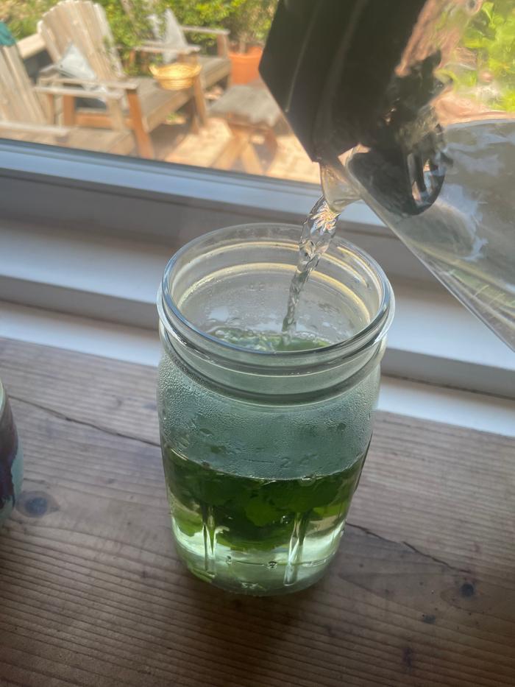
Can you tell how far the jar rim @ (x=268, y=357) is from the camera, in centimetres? 35.1cm
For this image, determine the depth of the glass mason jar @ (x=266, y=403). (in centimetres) 36.6cm
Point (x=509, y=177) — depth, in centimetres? 33.7cm
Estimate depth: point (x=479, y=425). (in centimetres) 51.0cm
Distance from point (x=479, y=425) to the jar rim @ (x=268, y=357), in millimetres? 196mm
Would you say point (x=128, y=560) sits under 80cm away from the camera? Yes
